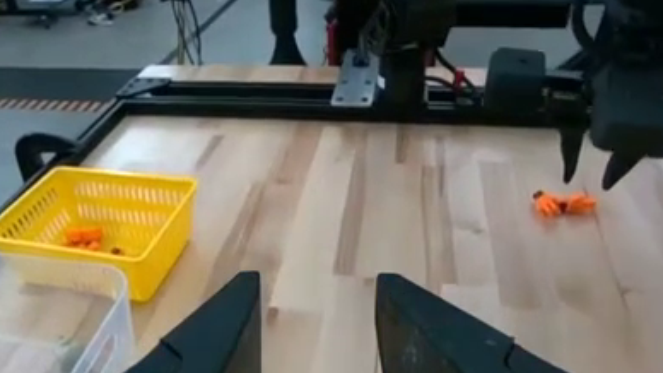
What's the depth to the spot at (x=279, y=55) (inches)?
Roughly 112.7 inches.
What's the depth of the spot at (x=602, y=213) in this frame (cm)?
Maybe 53.0 centimetres.
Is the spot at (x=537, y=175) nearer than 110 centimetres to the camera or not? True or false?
true
